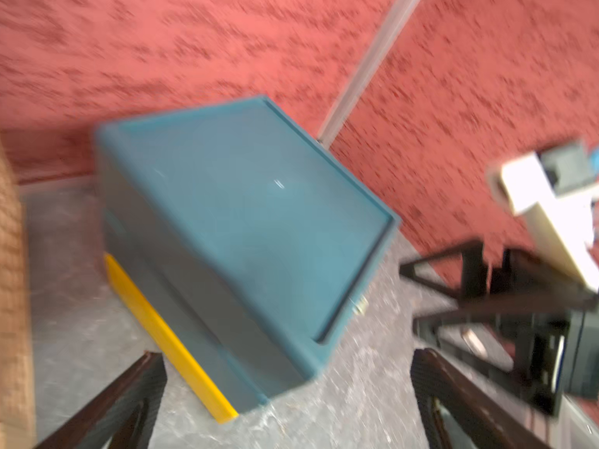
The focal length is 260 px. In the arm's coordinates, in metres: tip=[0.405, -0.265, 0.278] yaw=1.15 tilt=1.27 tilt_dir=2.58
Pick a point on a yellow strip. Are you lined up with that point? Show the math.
Yellow strip: pixel (200, 382)
Where the gripper would land if it went straight down: (183, 440)
Error right in the picture ~ -0.002 m
Error up in the picture ~ 0.038 m
Picture right, in the arm's axes = (cos(yaw), sin(yaw)) = (cos(1.15), sin(1.15)) = (0.408, 0.913)
Picture up, in the arm's axes = (-sin(yaw), cos(yaw)) = (-0.913, 0.408)
Move = error right * picture right + error up * picture up = -0.002 * (0.408, 0.913) + 0.038 * (-0.913, 0.408) = (-0.036, 0.014) m
Goal = tip + move = (0.405, -0.265) + (-0.036, 0.014) = (0.369, -0.251) m
Length of the move = sqrt((-0.036)**2 + 0.014**2) = 0.039 m
Lined up (within 0.02 m)? 0.039 >= 0.02, so no
